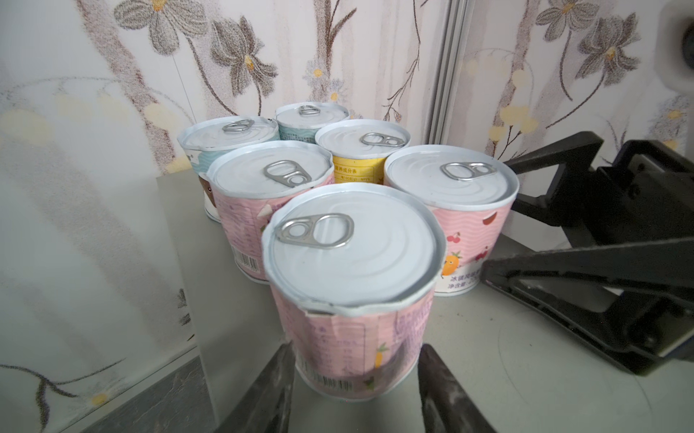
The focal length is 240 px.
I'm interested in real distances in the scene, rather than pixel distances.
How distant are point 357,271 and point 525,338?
0.354ft

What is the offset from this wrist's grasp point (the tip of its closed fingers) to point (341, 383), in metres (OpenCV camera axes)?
(-0.005, 0.012, 0.002)

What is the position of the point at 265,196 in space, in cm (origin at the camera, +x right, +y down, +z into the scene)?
(-4.4, -0.8, 12.0)

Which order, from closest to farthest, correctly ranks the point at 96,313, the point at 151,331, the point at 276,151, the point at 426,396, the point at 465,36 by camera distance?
the point at 426,396
the point at 276,151
the point at 96,313
the point at 151,331
the point at 465,36

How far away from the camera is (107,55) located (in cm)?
27.7

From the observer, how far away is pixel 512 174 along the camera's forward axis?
139 mm

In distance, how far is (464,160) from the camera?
0.157 m

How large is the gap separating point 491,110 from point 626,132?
0.252m

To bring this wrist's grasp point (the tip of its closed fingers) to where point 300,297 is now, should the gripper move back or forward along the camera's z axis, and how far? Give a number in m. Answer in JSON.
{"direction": "back", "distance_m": 0.018}

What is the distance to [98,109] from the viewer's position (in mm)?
289

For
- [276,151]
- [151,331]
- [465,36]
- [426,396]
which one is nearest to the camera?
[426,396]

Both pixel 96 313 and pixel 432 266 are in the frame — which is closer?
pixel 432 266

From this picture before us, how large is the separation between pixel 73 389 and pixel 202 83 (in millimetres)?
495

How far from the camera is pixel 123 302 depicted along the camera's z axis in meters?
0.385

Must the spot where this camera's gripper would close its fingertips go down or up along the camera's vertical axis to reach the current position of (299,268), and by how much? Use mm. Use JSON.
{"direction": "up", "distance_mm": 33}

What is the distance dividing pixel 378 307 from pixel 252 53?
1.397 feet

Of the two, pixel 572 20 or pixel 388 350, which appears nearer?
pixel 388 350

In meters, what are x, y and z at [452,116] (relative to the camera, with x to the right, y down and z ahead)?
(0.282, -0.262, 0.700)

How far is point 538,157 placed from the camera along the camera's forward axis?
16.9 centimetres

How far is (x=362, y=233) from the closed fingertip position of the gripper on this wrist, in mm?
44

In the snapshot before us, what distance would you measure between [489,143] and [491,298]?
613 mm

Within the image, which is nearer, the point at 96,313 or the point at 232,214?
the point at 232,214

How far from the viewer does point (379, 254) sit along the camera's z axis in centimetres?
9.2

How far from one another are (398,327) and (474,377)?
0.064 metres

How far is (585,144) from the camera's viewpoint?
0.160m

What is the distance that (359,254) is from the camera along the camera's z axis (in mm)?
91

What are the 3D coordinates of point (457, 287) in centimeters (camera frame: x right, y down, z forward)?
(6.1, 4.2, 14.5)
